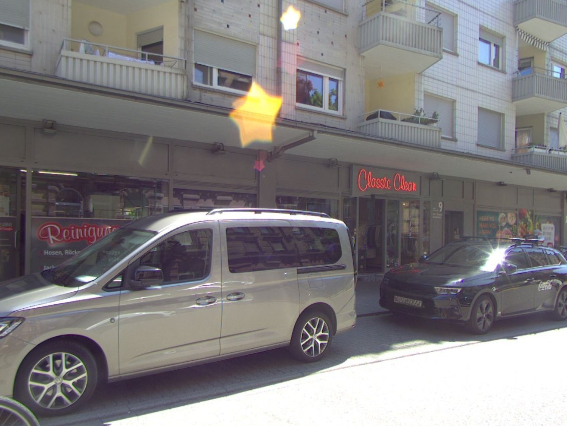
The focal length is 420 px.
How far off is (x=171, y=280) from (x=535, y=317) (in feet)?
25.4

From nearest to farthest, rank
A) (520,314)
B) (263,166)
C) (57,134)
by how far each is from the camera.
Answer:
(57,134) → (520,314) → (263,166)

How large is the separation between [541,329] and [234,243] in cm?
604

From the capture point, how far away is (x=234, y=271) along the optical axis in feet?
14.7

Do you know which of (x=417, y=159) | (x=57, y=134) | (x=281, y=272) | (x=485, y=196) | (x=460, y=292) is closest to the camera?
(x=281, y=272)

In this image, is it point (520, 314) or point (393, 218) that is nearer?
point (520, 314)

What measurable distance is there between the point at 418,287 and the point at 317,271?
2.98 meters

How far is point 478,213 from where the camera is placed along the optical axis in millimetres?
16739

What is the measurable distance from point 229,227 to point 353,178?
28.8 ft

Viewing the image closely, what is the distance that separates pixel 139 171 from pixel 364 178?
268 inches

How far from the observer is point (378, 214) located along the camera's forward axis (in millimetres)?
16856

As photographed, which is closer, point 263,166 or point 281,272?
point 281,272

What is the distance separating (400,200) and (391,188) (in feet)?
9.59

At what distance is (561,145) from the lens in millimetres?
17790

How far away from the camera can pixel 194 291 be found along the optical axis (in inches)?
167

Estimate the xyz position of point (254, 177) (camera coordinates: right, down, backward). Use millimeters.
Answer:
(-753, -876, -10858)

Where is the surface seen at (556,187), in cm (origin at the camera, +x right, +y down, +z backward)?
(1208, -104, -2039)

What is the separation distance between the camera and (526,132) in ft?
64.1

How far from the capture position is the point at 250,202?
1181 centimetres

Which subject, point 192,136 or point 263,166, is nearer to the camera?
point 192,136

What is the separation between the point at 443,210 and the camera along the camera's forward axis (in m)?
15.5

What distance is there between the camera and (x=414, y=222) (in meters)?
15.5

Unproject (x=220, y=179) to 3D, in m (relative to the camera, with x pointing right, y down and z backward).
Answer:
(-1.55, -0.78, -10.27)
